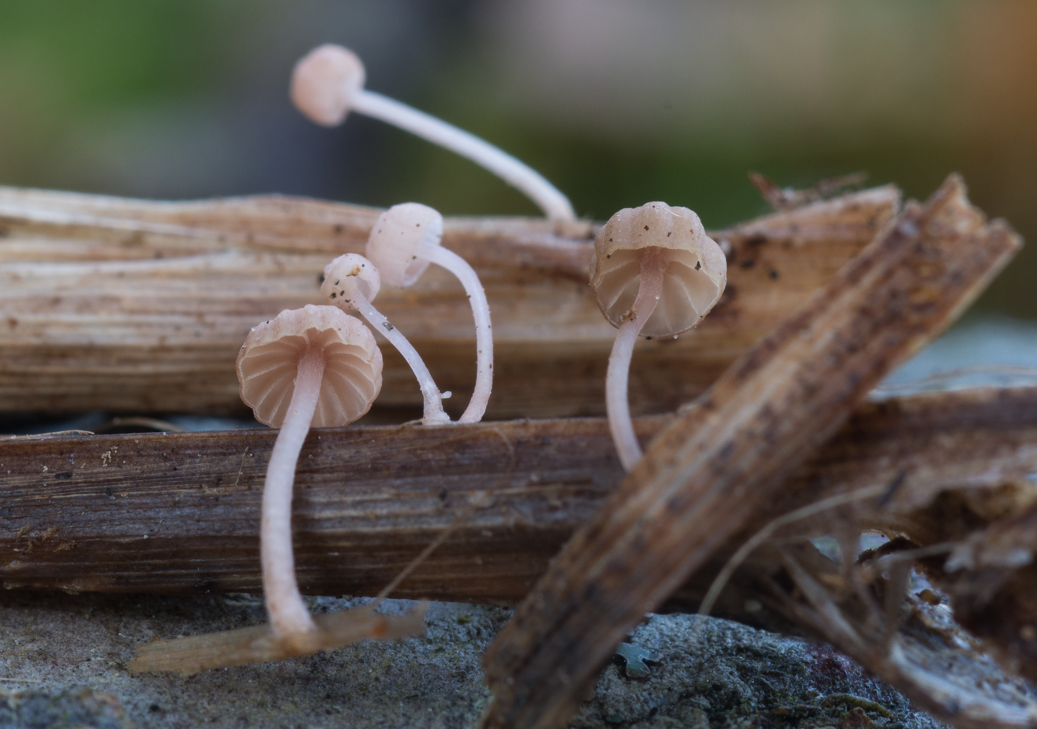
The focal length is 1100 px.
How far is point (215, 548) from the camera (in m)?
0.038
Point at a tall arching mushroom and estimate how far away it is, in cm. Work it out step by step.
Location: (297, 401)
Edge pixels: (275, 635), (315, 308)
Apparent span = sqrt((315 - 275)^2 + (635 - 308)^2) = 329 px
True span ≈ 1.2 cm
Distance = focal length * true span / apparent span = 1100 * 1.2 / 329 = 4.0 cm
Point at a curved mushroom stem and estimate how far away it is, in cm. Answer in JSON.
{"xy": [280, 508], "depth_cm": 3.6}
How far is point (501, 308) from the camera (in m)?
0.051
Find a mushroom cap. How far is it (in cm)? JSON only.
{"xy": [286, 353], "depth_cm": 4.0}
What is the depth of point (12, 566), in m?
0.040
